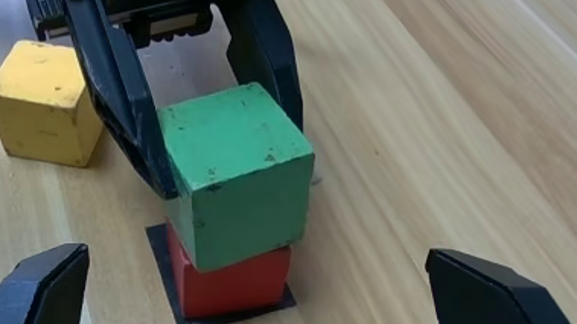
**Question:** I'd like to know which is nearer the camera: the green block @ (241, 158) or the small matte yellow cube @ (41, 108).
**Answer:** the green block

**Question:** How much jaw opening does the green block @ (241, 158) require? Round it.
**Answer:** approximately 4cm

**Question:** Estimate the real-world distance between the small matte yellow cube @ (41, 108) and the green block @ (241, 158). Round it.
**Answer:** approximately 10cm

